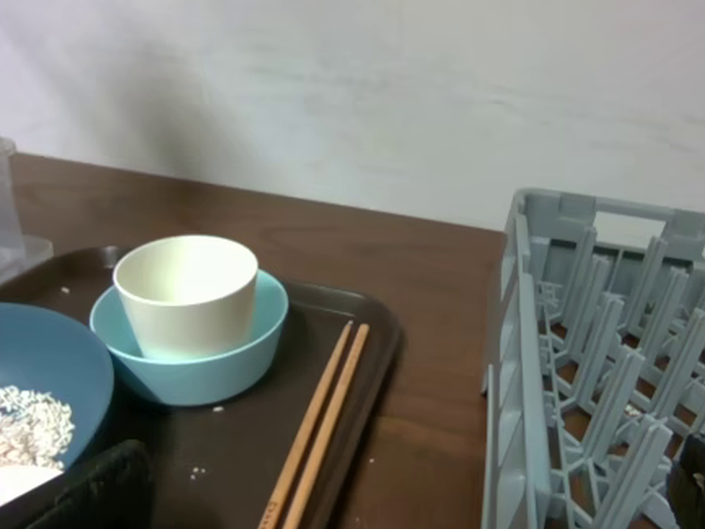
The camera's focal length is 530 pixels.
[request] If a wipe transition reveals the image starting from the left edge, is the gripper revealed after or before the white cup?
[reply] after
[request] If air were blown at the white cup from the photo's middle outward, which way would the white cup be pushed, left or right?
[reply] left
